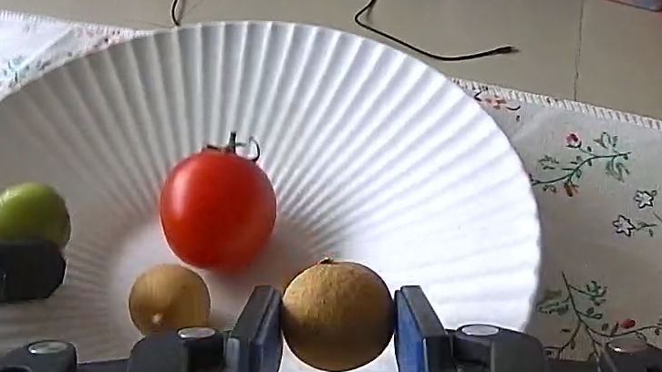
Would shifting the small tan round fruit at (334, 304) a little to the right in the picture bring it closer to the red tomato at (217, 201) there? no
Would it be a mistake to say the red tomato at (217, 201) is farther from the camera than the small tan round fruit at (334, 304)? no
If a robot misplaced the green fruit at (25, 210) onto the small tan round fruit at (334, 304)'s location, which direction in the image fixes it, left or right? left
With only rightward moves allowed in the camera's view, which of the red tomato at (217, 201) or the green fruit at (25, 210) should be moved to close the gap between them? the green fruit
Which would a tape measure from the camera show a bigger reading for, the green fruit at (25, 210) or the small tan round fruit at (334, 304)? the green fruit
